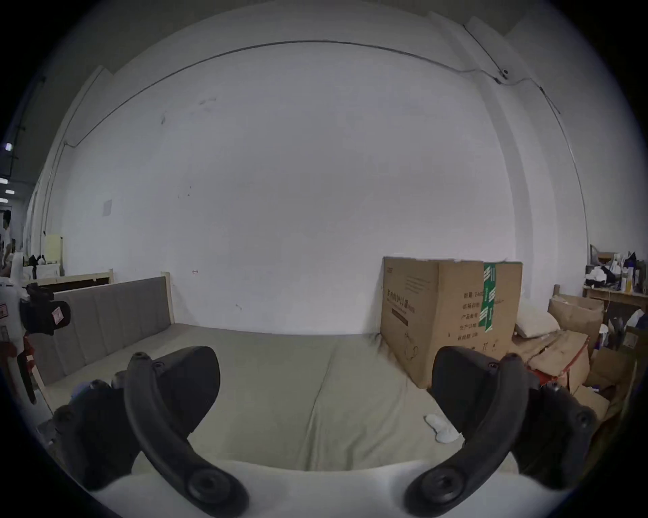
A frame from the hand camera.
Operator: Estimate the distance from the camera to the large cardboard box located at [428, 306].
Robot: roughly 618mm
